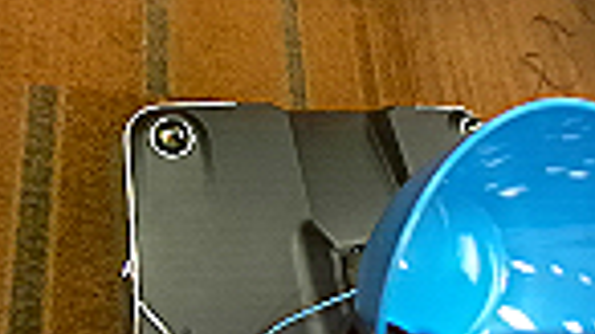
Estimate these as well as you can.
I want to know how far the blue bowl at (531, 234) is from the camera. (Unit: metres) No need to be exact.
0.18m
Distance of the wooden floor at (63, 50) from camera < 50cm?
no
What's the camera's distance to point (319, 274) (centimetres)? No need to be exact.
47cm
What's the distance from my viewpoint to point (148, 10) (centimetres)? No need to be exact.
82cm
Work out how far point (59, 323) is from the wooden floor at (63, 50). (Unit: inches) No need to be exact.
20in
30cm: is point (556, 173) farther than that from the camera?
no
